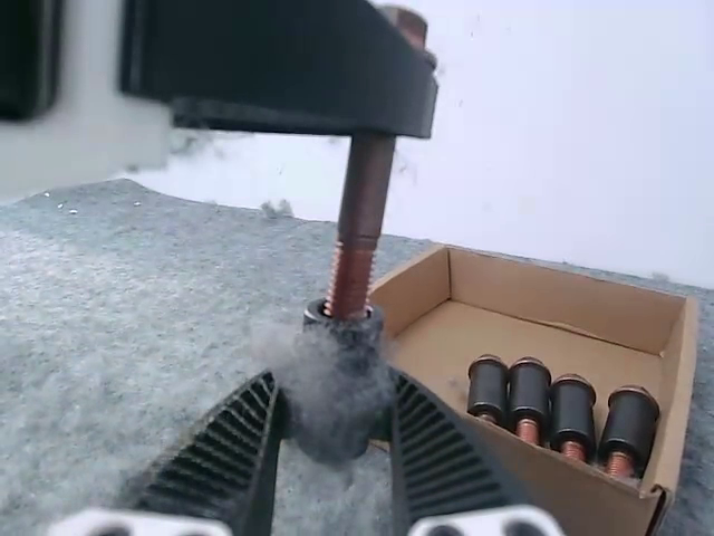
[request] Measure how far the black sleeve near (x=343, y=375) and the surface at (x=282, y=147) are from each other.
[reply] about 432 millimetres
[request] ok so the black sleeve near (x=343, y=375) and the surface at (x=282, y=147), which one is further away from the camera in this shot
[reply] the surface at (x=282, y=147)
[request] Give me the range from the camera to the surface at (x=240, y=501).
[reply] about 83 millimetres
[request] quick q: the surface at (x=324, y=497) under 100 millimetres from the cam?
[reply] nope
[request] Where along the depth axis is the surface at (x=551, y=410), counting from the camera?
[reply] about 222 millimetres
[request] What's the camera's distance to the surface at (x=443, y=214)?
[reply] about 451 millimetres
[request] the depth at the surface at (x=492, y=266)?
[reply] about 319 millimetres
